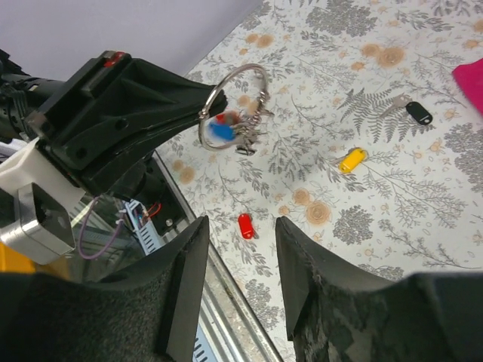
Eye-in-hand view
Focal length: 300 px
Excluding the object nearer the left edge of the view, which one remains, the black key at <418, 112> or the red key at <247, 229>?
The black key.
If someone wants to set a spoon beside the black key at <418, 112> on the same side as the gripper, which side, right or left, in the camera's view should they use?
Left.
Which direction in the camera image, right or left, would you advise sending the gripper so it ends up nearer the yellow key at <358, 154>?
Right.
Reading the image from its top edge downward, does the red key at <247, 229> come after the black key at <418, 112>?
Yes.
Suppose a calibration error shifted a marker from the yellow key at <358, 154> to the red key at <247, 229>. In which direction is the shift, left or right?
Left.
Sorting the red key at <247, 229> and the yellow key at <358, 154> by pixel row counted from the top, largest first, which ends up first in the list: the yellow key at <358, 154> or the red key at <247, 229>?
The red key.
